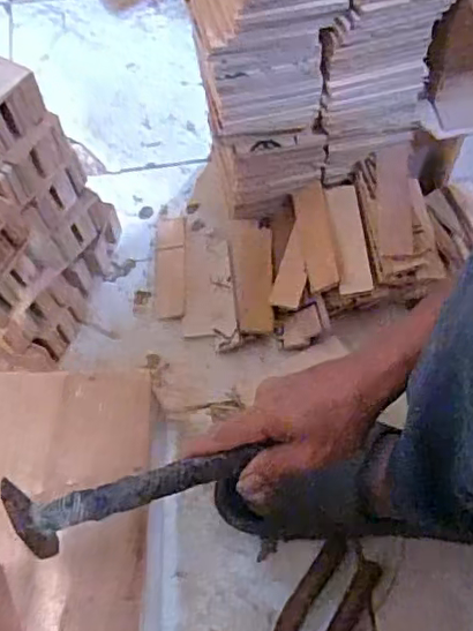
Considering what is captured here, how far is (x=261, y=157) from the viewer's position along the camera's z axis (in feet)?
2.140

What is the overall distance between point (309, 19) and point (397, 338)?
0.996 ft

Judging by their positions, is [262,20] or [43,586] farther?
[262,20]

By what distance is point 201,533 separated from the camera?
0.602 m

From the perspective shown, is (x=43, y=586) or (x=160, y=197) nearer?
(x=43, y=586)

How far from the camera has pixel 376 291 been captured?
2.133ft

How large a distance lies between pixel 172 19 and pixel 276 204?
36.8cm

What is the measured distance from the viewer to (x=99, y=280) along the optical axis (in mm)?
735

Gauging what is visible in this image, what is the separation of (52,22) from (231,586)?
0.738m

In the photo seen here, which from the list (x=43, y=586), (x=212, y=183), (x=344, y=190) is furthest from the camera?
(x=212, y=183)

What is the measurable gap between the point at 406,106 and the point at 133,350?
1.180ft

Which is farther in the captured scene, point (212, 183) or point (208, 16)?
point (212, 183)

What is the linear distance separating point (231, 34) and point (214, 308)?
0.881 feet

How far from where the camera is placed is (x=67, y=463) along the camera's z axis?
0.510 meters

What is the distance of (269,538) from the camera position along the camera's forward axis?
60.2cm

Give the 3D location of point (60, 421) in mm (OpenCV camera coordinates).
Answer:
(-132, 82, 523)

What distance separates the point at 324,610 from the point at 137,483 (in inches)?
8.99

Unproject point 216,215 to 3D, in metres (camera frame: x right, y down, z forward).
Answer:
(-0.019, -0.110, 0.749)

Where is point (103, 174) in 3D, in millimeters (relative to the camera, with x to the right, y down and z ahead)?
(-150, -162, 794)

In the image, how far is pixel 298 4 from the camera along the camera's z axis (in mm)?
519

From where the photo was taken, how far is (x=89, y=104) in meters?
0.832

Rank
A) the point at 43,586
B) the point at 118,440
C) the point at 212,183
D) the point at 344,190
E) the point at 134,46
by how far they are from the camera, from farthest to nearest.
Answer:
the point at 134,46 > the point at 212,183 > the point at 344,190 > the point at 118,440 > the point at 43,586

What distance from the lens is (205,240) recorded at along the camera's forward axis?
0.745 meters
